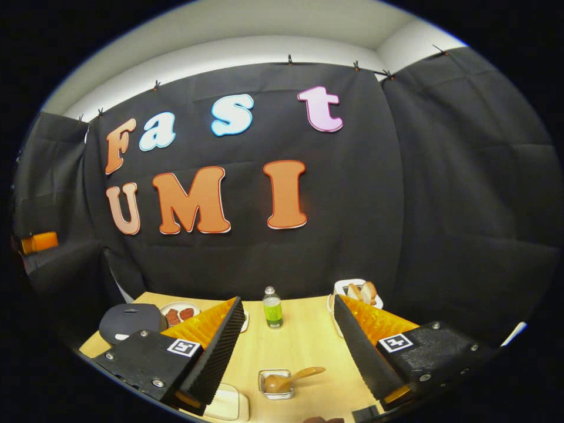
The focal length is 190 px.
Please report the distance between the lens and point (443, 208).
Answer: 0.544 metres
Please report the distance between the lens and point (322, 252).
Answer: 0.797 metres
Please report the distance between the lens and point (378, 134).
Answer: 0.729 metres
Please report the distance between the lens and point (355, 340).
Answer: 0.081 metres
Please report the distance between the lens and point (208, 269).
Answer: 0.802 metres
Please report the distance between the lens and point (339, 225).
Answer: 0.781 metres
